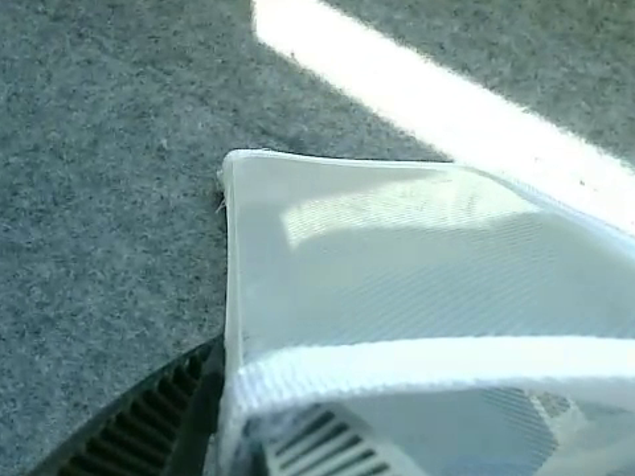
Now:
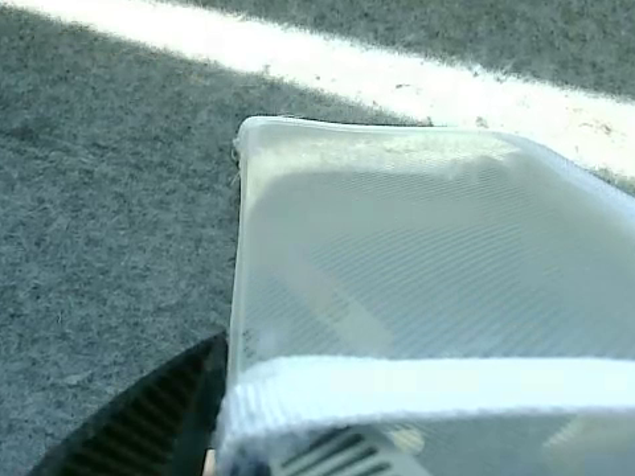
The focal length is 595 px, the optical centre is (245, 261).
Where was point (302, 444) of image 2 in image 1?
moved
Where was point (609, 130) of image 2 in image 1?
out of view
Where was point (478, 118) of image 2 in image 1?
out of view
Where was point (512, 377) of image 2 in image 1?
moved
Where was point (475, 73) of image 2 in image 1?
out of view
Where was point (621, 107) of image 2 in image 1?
out of view
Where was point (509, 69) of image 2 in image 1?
out of view
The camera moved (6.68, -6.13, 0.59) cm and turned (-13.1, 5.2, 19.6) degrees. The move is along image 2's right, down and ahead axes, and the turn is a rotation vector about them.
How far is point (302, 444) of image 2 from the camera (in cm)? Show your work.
Match in image 1: it moved, so can't triangulate
Depth by eye ≈ 9.6 cm
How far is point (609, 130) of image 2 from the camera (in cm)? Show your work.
Match in image 1: out of view, so can't triangulate
Depth by eye ≈ 28.6 cm
